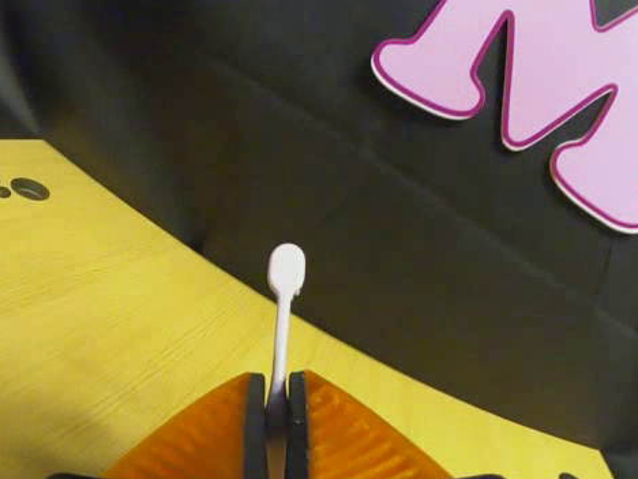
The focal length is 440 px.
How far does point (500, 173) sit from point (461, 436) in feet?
1.114

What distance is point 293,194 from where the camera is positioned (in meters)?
0.471

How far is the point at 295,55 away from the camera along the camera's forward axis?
40.5 centimetres

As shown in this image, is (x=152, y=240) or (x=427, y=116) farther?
(x=152, y=240)

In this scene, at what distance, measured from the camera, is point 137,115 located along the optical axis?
1.583ft

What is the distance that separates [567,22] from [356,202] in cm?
30.8

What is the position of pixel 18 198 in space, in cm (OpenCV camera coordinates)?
(-34.5, -4.3, 41.6)

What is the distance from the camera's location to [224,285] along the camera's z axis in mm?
518

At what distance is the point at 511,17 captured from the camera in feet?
1.112

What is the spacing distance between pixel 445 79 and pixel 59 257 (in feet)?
1.407

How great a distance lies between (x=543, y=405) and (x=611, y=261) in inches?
9.60

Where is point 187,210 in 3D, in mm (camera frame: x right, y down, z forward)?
(-164, -39, 526)

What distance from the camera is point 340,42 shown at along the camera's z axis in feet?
1.278

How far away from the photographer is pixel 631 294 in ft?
1.331

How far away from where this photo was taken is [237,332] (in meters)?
0.449

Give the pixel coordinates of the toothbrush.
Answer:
(282, 310)

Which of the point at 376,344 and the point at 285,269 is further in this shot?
the point at 376,344
